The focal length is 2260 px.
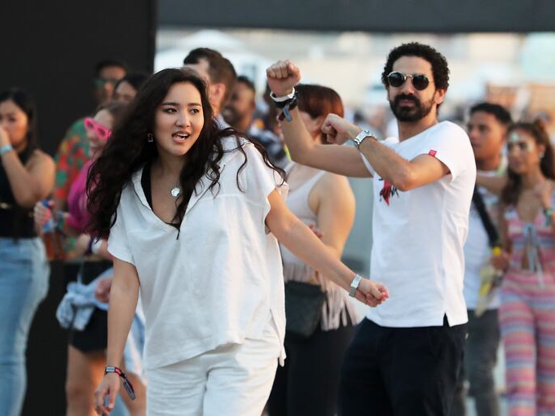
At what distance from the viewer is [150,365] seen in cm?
758

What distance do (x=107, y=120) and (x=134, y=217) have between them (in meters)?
3.37

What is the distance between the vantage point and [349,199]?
1002cm

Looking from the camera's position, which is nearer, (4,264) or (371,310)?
(371,310)

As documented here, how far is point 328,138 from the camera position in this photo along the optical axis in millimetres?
8984

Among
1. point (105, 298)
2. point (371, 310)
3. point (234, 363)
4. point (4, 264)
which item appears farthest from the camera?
point (4, 264)

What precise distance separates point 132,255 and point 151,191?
23 cm

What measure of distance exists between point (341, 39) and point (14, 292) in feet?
111

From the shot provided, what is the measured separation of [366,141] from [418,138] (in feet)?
1.09

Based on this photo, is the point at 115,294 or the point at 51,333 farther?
the point at 51,333

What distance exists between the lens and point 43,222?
1135 cm

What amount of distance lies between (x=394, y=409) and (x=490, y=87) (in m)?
30.7

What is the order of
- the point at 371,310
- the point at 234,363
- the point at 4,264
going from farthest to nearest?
the point at 4,264 → the point at 371,310 → the point at 234,363

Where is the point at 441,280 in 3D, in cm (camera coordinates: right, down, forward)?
(61, 27, 835)

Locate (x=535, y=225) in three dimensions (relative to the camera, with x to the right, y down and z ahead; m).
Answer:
(1.45, 0.10, 12.67)

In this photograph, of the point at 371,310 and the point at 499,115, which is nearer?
the point at 371,310

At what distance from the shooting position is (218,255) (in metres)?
7.32

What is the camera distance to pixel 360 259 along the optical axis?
2687cm

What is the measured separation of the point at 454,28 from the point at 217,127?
22.5 ft

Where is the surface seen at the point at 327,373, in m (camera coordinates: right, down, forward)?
(0.22, 0.73, 10.00)

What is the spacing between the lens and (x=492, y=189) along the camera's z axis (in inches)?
514

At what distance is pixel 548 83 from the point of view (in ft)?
153

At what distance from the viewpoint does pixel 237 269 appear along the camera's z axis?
7375 millimetres
